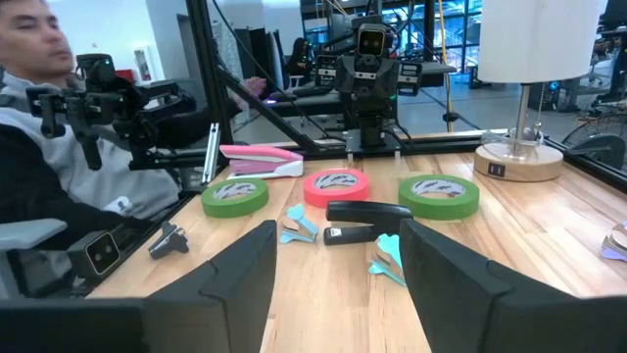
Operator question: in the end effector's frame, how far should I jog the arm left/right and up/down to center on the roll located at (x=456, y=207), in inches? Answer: Right 7.7 in / down 5.6 in.
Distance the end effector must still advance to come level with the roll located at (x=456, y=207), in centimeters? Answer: 31.3 cm.
